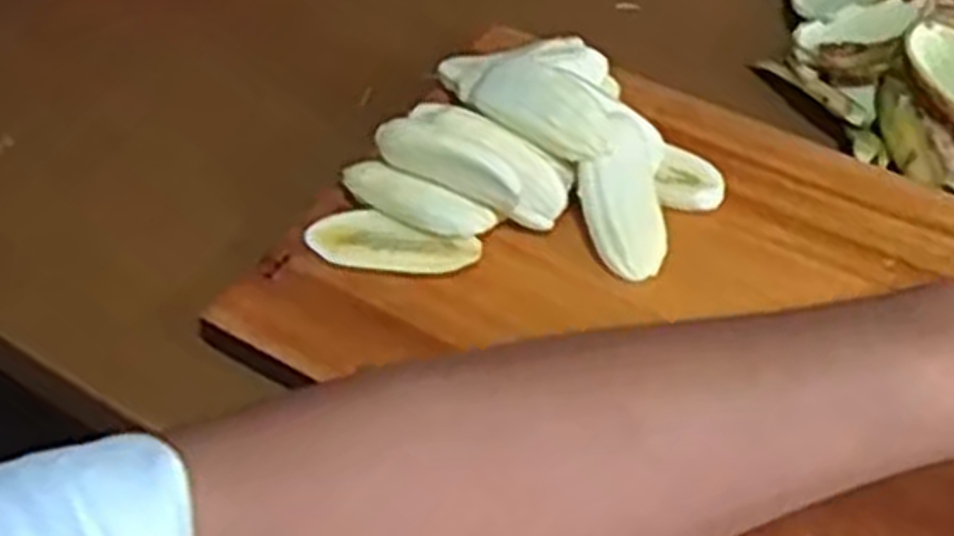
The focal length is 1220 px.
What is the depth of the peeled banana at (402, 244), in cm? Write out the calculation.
Edge pixels: (303, 230), (480, 259)
Actual span ≈ 8.5 cm
Apparent span = √((480 - 303)² + (259 - 230)²) = 179 px
Distance = focal length × actual span / apparent span = 1220 × 8.5 / 179 = 57.9 cm
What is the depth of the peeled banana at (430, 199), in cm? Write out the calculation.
Edge pixels: (343, 169), (492, 230)
Actual span ≈ 7.7 cm
Apparent span = √((492 - 343)² + (230 - 169)²) = 161 px
Distance = focal length × actual span / apparent span = 1220 × 7.7 / 161 = 58.3 cm
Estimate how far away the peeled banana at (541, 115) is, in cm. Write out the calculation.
Edge pixels: (450, 58), (607, 149)
Actual span ≈ 9.1 cm
Apparent span = √((607 - 450)² + (149 - 58)²) = 181 px
Distance = focal length × actual span / apparent span = 1220 × 9.1 / 181 = 61.3 cm
